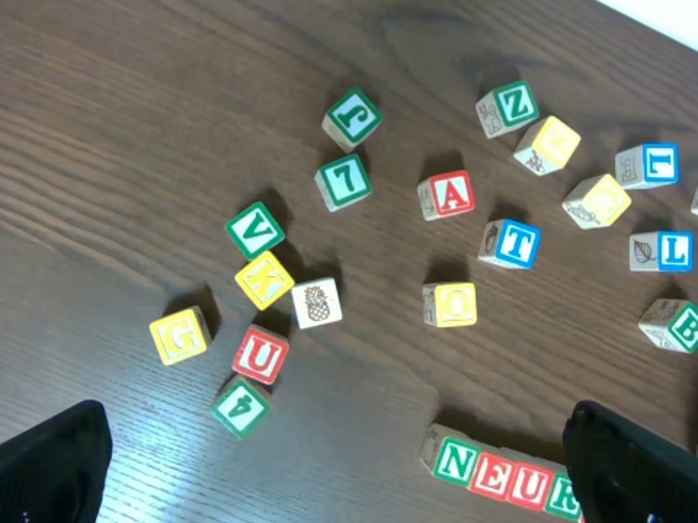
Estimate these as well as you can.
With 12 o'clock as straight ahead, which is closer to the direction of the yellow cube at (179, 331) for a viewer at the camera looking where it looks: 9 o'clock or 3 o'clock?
9 o'clock

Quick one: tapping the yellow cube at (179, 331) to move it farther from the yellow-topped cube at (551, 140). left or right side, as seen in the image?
right

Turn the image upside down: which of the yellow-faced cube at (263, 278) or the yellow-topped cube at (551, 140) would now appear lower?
the yellow-topped cube

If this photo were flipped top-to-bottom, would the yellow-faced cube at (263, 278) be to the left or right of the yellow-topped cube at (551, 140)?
left

